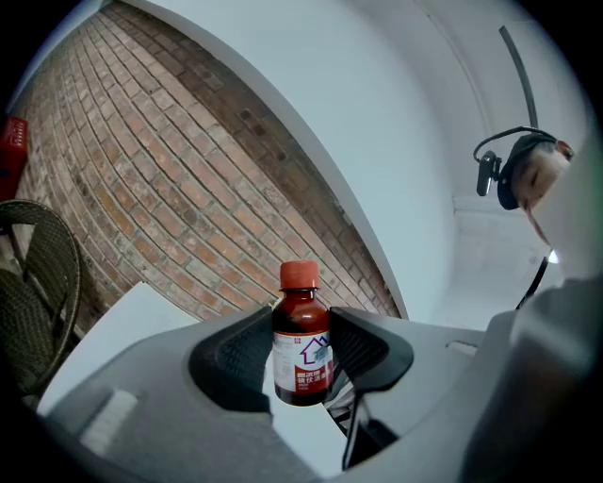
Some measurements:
What's the camera's distance to the small brown bottle at pixel (301, 353) in mm? Leave out the unit.

81

Is pixel (245, 153) more in the foreground than pixel (272, 338)? Yes or no?

no

Which sits in front relative to the camera, pixel (329, 223) or pixel (350, 193)?

pixel (350, 193)

What distance is there between the small brown bottle at pixel (301, 353) and pixel (245, 153) in mm? Leave out the unit.

514

